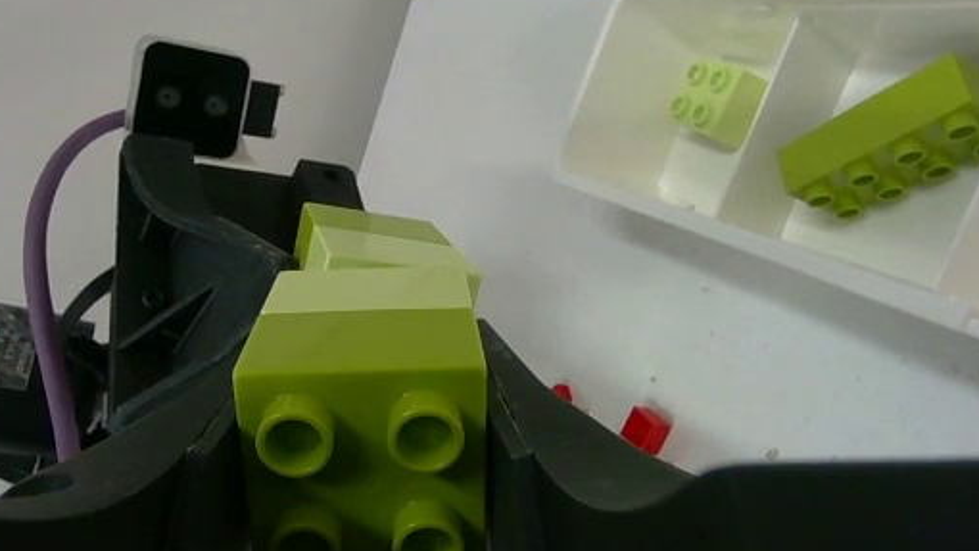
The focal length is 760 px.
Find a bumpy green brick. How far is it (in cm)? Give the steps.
Pixel: (358, 377)
Endpoints: (241, 426), (485, 422)
Apparent size = √((485 - 241)² + (426 - 422)²) = 244 px
Real size ≈ 3.1 cm
Distance = focal length × real size / apparent size = 760 × 3.1 / 244 = 9.7 cm
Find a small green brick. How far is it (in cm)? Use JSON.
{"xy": [336, 237], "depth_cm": 16.3}
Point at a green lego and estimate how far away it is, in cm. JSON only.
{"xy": [937, 118], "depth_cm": 22.9}
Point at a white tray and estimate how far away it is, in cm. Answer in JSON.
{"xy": [828, 35], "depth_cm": 28.4}
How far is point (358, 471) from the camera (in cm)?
9.8
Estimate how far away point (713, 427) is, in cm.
31.5
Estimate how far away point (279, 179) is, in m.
0.284
